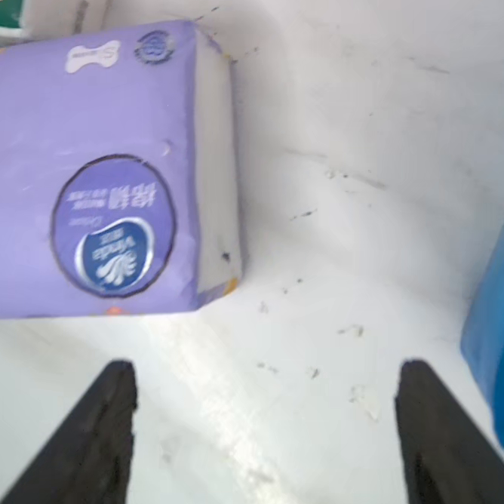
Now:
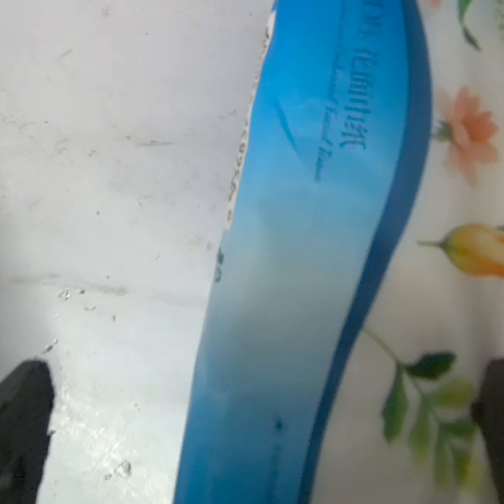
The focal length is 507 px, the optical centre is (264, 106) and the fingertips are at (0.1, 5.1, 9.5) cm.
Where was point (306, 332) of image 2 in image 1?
out of view
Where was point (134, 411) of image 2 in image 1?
[374, 287]
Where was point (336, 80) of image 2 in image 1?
out of view
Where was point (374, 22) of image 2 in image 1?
out of view
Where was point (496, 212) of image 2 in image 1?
out of view
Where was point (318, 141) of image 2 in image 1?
out of view
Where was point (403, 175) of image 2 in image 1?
out of view
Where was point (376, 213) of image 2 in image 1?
out of view
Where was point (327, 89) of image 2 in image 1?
out of view
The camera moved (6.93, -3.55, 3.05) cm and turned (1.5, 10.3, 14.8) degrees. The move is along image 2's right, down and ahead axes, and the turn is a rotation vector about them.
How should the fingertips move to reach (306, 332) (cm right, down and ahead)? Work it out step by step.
In image 1: out of view, so can't triangulate
Depth by eye ≈ 9.0 cm
Right of the camera ≈ 0.8 cm
Down from the camera ≈ 3.7 cm
Offset = (right, down, depth) - fingertips = (0.8, 3.7, 9.0) - (0.1, 5.1, 9.5) = (0.7, -1.4, -0.5) cm
If I closed now, would that point be between the fingertips? maybe
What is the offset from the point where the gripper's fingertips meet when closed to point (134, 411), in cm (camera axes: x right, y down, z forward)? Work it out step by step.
In image 1: (374, 287)
Lens distortion: small
Corrected for the turn = (374, 287) rotated by (-1.5, -10.3, -14.8) degrees = (326, 274)
Disparity in x = 326 - 134 = 192 px
Pixels from centre = 326 - 264 = 62 px
Depth = (focal length · move right - pixels from centre · move ahead) / disparity = (507 · 6.93 - 62 · 3.05) / 192 = (3513.51 - 189.1) / 192 = 3324.41 / 192 = 17.3 cm
Right of the camera ≈ -4.4 cm
Down from the camera ≈ 9.7 cm
Offset = (right, down, depth) - fingertips = (-4.4, 9.7, 17.3) - (0.1, 5.1, 9.5) = (-4.5, 4.6, 7.8) cm
If I closed now, would that point be between the fingertips? no
